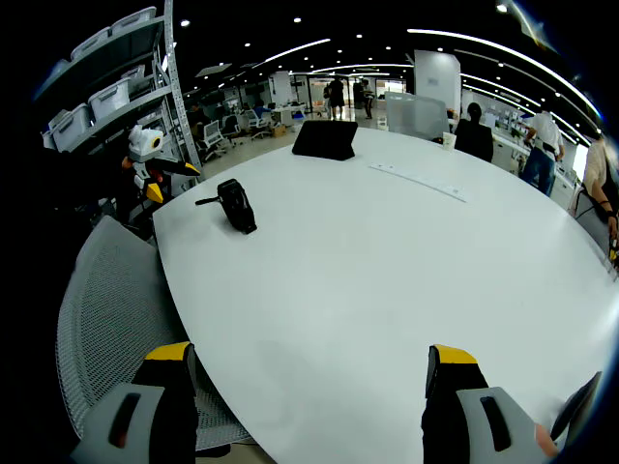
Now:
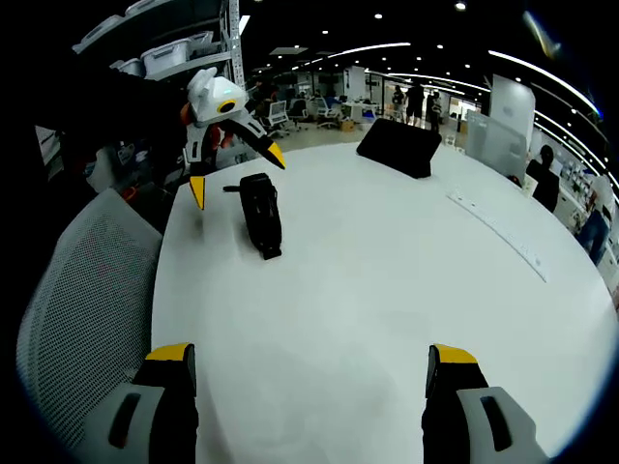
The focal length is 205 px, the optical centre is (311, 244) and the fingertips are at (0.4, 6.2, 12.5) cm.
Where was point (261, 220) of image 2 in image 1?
[238, 212]
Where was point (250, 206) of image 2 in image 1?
[229, 202]
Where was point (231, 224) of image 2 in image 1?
[213, 222]
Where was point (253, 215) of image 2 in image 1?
[232, 206]
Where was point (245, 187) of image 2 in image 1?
[221, 191]
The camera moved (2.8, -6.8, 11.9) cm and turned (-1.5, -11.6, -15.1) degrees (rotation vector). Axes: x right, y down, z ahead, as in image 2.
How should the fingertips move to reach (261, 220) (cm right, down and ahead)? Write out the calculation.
Match in image 1: (238, 212)
Lens distortion: too large to triangulate
Estimated depth ≈ 25.9 cm
Right of the camera = (x − centre x) × depth / focal length = (261 − 311) × 25.9 / 205 = -6.3 cm
Down from the camera = (y − centre y) × depth / focal length = (220 − 244) × 25.9 / 205 = -3.0 cm
From the fingertips = (right, down, depth) − fingertips = (-6.3, -3.0, 25.9) − (0.4, 6.2, 12.5) = (-6.7, -9.2, 13.4) cm
Between the fingers? no
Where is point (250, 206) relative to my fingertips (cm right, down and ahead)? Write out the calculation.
Match in image 1: (229, 202)
Lens distortion: too large to triangulate
Estimated depth ≈ 25.5 cm
Right of the camera ≈ -7.8 cm
Down from the camera ≈ -5.0 cm
From the fingertips = (right, down, depth) − fingertips = (-7.8, -5.0, 25.5) − (0.4, 6.2, 12.5) = (-8.2, -11.2, 13.0) cm
Between the fingers? no
